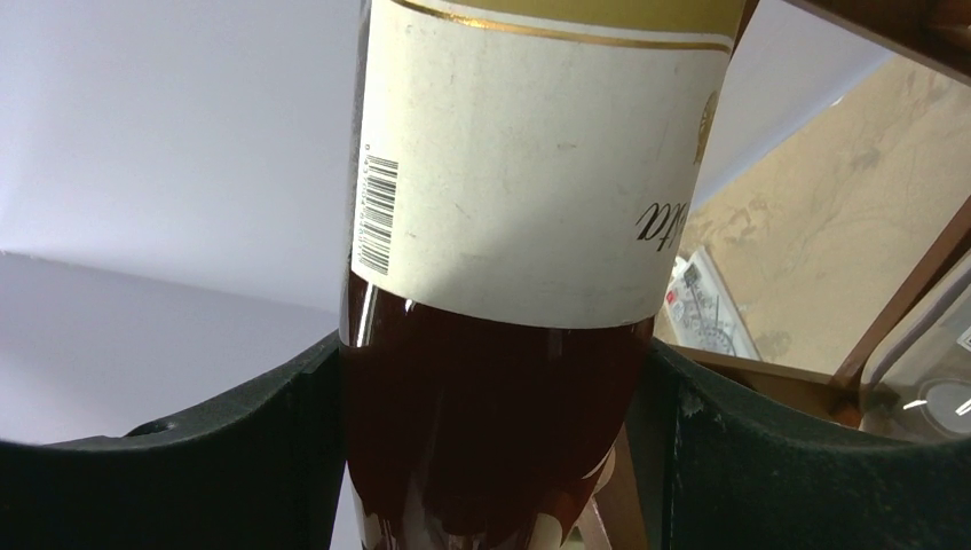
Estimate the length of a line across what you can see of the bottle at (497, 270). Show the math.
Actual size ≈ 6.3 cm
Opposite edges: (348, 261), (666, 282)
Size in pixels = √((666 - 348)² + (282 - 261)²) = 319 px
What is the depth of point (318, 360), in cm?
11.1
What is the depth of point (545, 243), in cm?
8.4
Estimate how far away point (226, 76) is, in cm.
43.3
